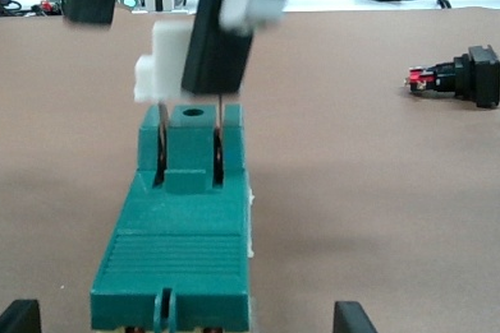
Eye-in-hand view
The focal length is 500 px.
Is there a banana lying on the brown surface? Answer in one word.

No

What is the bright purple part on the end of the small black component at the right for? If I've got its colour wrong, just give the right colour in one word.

Red

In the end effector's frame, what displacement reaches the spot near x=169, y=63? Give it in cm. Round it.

Left by 1 cm, up by 9 cm, forward by 3 cm

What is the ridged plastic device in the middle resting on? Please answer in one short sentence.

It is resting on a flat brown surface.

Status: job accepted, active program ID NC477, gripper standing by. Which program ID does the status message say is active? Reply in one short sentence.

The active program ID is NC477.

